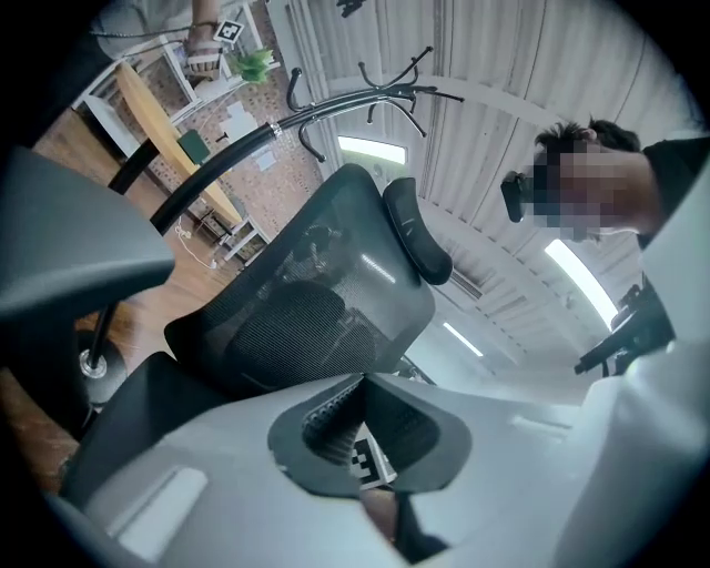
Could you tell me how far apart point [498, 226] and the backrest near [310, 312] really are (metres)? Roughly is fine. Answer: Around 2.3 m
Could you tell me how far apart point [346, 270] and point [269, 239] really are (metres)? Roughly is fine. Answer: Around 3.0 m
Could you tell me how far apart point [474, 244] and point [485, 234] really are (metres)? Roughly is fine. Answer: Around 0.2 m
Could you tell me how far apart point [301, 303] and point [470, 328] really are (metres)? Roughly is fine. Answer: Around 3.8 m
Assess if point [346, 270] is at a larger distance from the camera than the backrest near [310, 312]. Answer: Yep
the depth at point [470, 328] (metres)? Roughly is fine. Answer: Around 3.1 m
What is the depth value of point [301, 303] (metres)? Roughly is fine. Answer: Around 0.3 m
